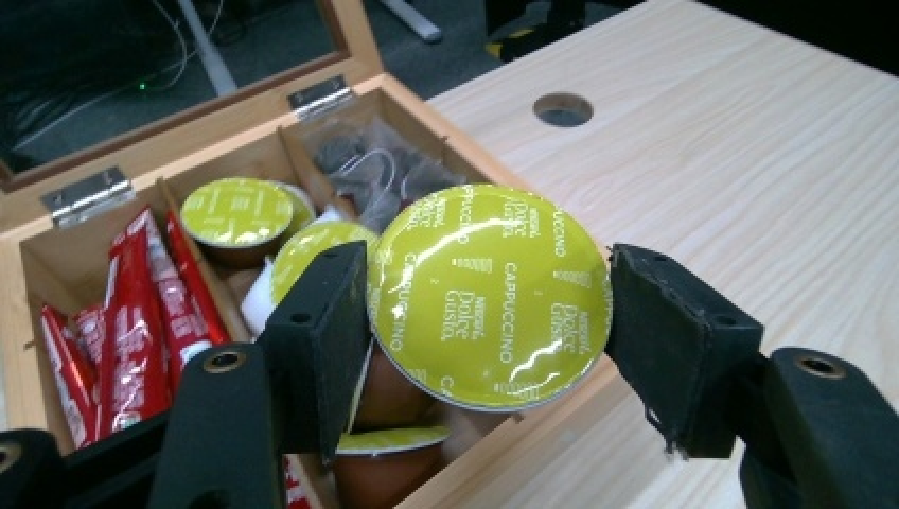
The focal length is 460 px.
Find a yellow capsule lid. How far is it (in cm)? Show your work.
Position in the image: (490, 287)
Endpoints: (370, 287), (608, 307)
Span in pixels = sqrt((608 - 370)^2 + (307 - 287)^2) = 239 px
Real span: about 4.5 cm
Distance from the camera = focal length * real span / span in pixels = 460 * 4.5 / 239 = 8.7 cm
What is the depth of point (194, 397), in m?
0.058
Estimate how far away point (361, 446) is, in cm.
16.9
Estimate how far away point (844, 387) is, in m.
0.059
